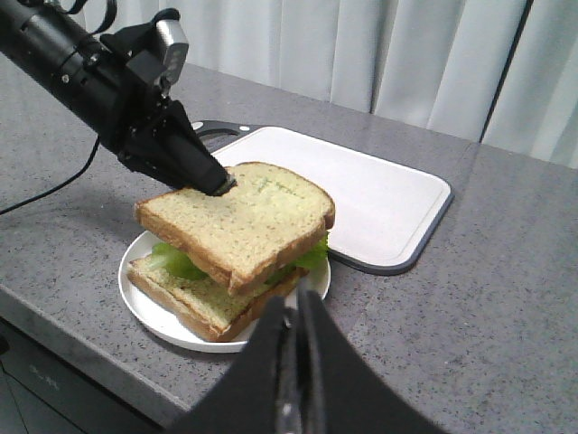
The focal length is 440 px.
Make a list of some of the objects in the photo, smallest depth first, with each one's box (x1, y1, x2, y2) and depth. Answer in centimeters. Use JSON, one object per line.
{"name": "sandwich", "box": [127, 162, 335, 342], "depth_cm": 31.4}
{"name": "white plate", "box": [118, 231, 331, 353], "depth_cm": 35.7}
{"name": "white cutting board", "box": [213, 127, 452, 275], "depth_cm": 51.7}

